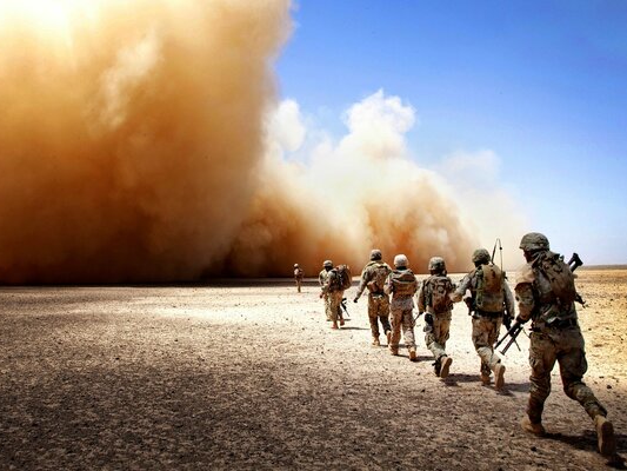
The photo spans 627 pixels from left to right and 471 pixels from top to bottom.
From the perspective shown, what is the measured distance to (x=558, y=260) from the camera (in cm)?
475

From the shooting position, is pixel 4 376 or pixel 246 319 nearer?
pixel 4 376

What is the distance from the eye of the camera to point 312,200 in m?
47.7

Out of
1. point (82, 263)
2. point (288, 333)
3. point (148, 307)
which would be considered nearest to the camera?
point (288, 333)

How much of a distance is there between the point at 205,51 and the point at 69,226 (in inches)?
604

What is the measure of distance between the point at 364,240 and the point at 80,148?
91.0ft

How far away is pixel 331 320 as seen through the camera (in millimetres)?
13461

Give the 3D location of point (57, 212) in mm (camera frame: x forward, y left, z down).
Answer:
(32988, 17155, -1533)

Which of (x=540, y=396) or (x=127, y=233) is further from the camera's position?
(x=127, y=233)

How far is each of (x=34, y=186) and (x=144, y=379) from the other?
3087cm

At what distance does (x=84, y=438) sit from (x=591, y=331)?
11052 mm

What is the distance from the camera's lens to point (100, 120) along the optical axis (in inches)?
1270

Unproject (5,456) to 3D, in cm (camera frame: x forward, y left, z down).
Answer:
(417, 262, 187)

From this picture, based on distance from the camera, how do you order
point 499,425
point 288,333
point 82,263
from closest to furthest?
point 499,425 → point 288,333 → point 82,263

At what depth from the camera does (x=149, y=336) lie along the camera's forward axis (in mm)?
10402

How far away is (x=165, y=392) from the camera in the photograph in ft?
20.3

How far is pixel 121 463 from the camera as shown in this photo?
4079 mm

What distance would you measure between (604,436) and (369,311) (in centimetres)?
559

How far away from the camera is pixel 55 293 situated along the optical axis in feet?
71.8

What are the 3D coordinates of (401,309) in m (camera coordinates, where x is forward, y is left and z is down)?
(8.49, -1.49, 1.24)

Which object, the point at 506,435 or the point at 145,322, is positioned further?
the point at 145,322

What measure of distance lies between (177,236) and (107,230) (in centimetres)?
472

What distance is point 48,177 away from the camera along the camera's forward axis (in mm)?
32882
